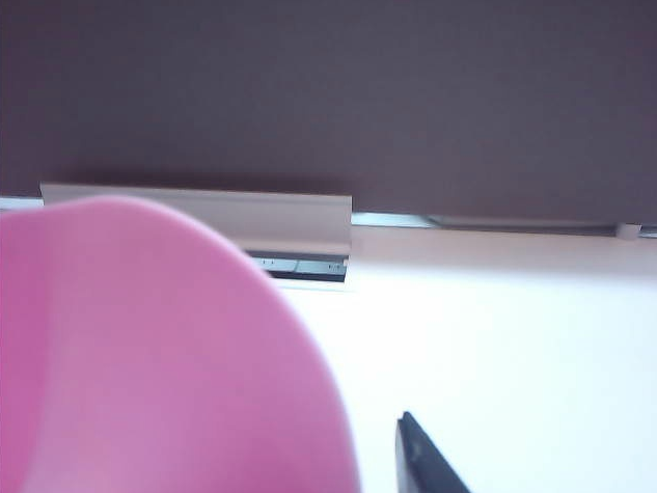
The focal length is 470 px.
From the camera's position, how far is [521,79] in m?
0.477

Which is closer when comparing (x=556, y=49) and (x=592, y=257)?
(x=556, y=49)

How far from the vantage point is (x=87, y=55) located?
0.496 metres

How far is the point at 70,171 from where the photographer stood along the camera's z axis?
567 mm

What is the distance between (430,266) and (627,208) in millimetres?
245

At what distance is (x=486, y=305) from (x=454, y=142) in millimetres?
187

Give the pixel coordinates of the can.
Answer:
[149, 362]

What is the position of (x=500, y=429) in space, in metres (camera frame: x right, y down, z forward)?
(0.110, 0.116, 0.302)

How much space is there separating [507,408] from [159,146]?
0.445m

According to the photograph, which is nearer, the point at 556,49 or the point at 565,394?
the point at 565,394

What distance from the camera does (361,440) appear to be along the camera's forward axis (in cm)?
29.4

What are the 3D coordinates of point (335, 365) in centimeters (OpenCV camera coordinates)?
(0.6, 9.1, 35.8)

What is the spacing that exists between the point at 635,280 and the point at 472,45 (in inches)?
11.18

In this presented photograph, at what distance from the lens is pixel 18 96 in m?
0.522

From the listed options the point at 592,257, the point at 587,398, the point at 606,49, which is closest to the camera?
the point at 587,398

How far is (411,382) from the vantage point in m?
0.342

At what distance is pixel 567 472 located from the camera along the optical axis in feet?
0.893

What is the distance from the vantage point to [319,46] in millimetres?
475
